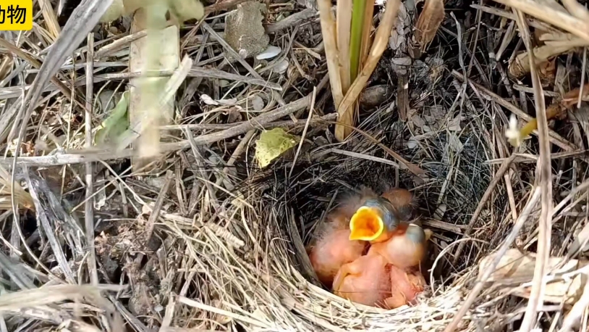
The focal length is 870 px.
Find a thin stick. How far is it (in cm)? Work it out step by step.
Location: (88, 165)
Opposite edges: (90, 32), (90, 283)
Span in pixels = 283 - 32 = 251 px
Real span ~ 10.5 cm
Depth = focal length * real span / span in pixels = 870 * 10.5 / 251 = 36.4 cm
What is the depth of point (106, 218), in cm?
37.1
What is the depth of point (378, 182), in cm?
41.4
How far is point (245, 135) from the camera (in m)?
0.38
